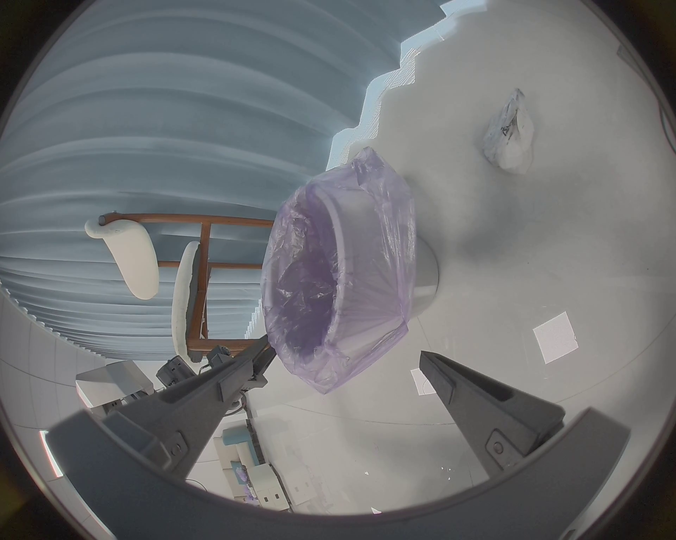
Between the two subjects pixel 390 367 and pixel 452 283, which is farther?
pixel 390 367

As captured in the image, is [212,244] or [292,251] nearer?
[292,251]

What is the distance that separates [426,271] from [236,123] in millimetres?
603

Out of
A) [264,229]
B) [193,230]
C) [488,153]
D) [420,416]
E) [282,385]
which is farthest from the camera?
[282,385]

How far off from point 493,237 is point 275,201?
2.179 ft

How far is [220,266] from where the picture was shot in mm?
788

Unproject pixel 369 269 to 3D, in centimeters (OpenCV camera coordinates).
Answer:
(2.5, -0.1, 13.8)

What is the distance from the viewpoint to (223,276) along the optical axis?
900mm

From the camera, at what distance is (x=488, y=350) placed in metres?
0.217

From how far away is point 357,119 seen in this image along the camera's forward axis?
0.437 m

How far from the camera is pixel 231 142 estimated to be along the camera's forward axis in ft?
1.318

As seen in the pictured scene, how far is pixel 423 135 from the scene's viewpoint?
0.321 m

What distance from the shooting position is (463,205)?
10.60 inches

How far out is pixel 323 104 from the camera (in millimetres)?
378

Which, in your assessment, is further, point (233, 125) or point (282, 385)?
point (282, 385)

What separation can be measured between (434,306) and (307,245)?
252mm

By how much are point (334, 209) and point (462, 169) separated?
11.10 inches

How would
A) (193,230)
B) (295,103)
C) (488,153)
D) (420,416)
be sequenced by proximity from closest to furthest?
1. (488,153)
2. (420,416)
3. (295,103)
4. (193,230)

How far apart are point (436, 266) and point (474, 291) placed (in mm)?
81

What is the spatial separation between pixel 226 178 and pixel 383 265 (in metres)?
0.635

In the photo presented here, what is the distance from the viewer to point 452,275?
289 millimetres

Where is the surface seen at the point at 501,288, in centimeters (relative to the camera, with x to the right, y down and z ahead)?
(24.1, 2.5, 21.3)

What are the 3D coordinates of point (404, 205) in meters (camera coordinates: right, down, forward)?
(0.062, -0.060, 0.157)
